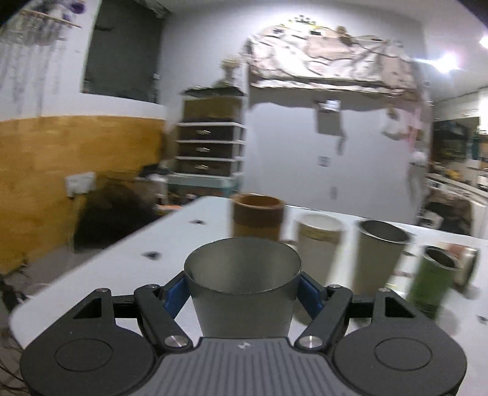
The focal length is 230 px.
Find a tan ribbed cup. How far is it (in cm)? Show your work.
Position in the image: (256, 215)
Edges: (232, 214), (282, 219)
Size in the image = sqrt((282 - 232)^2 + (219 - 214)^2) = 50 px
Actual size ≈ 5.8 cm
Distance = focal length * actual size / size in the image = 230 * 5.8 / 50 = 26.7 cm
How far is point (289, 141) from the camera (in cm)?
118.8
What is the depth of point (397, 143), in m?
1.002
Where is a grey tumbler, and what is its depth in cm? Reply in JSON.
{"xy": [241, 305], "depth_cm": 10.2}
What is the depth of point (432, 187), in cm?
98.3
